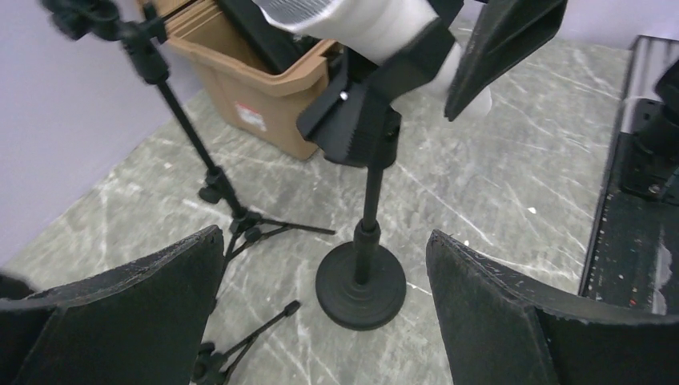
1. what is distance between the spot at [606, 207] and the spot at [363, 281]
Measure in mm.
342 millimeters
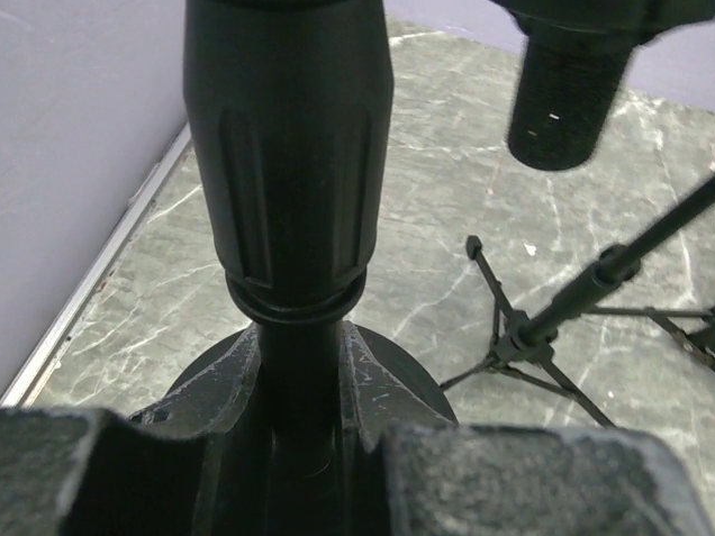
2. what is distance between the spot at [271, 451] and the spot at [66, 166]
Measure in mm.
341 millimeters
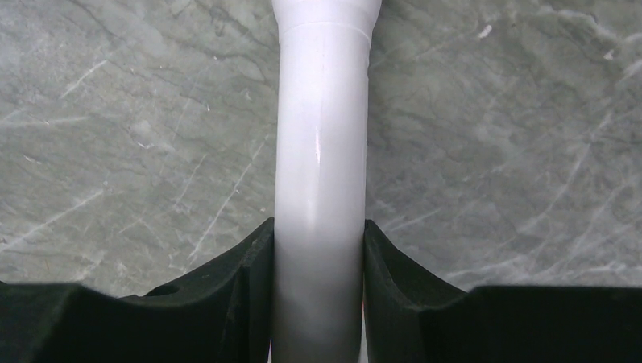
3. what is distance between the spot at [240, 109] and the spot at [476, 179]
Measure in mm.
139 millimeters
